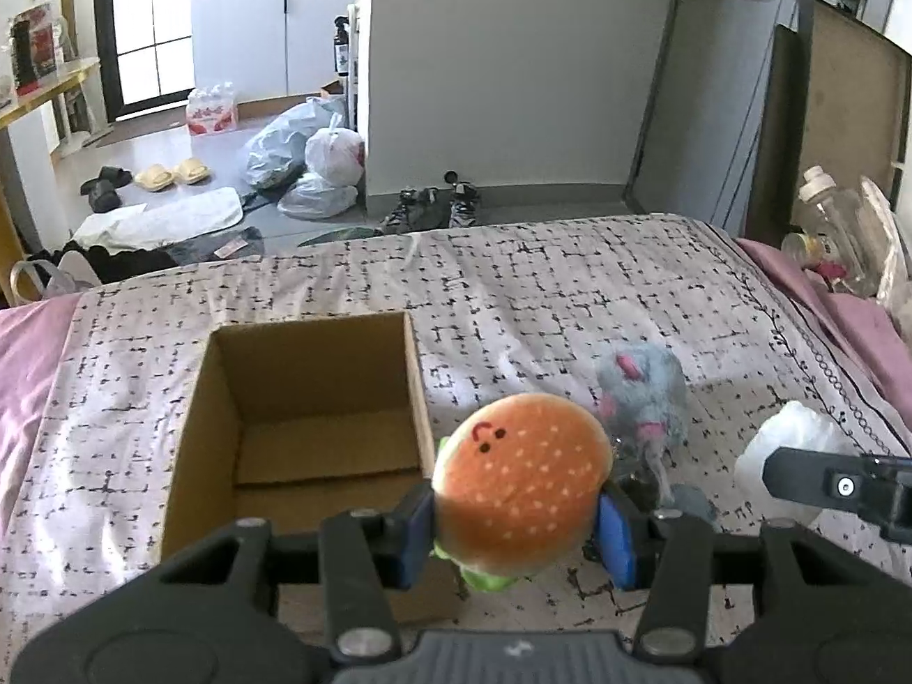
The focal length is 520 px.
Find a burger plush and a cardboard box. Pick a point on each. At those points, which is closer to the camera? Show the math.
Burger plush: at (521, 473), depth ≈ 13.4 cm
Cardboard box: at (308, 423), depth ≈ 39.1 cm
Depths: 13.4 < 39.1
Answer: burger plush
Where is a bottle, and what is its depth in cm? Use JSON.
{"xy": [343, 20], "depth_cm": 134.5}
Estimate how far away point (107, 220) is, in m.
1.349
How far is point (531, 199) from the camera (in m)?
1.653
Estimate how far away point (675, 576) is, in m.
0.077
